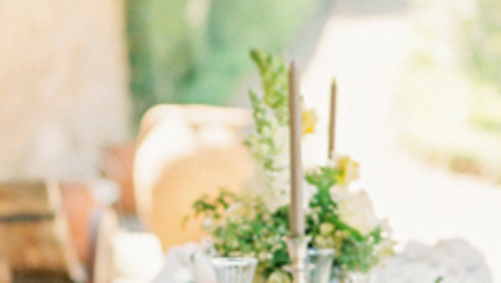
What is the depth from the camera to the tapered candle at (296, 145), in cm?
272.7
